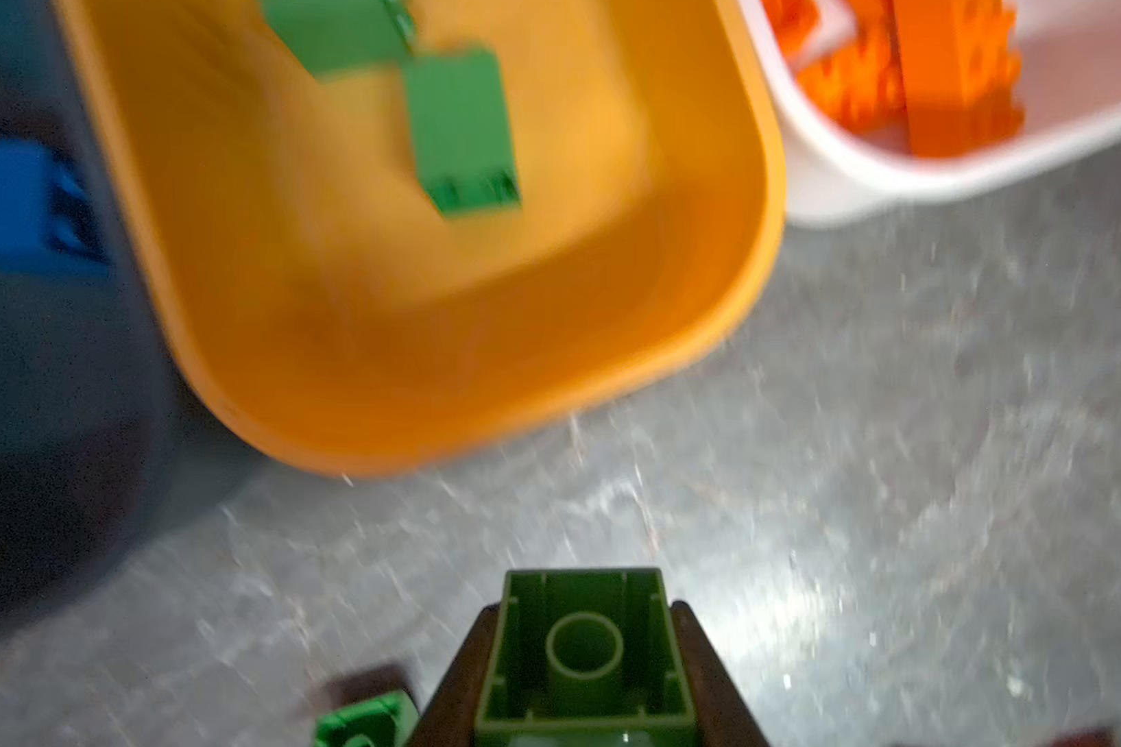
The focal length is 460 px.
> If a scanner moves across this frame right to left, which of the small green plastic brick seen at (454, 85) or the orange plastic brick seen at (847, 82) gets scanned earlier?
The orange plastic brick
> If an object sitting exactly at the photo's centre swapped places with the orange plastic brick seen at (847, 82), which way would the orange plastic brick seen at (847, 82) move, left or right?
Left
> If you index the photo as a matrix with rows counted from the top, does the small green lego seen at (363, 733) sit in a later row than the small green plastic brick seen at (454, 85)?
Yes
> Which vertical edge of the frame is not the closest one to the small green lego seen at (363, 733), left or right?
Right
> Pushing the small green lego seen at (363, 733) from its left side in the image, would it travel toward the middle or the edge of the photo?
The middle
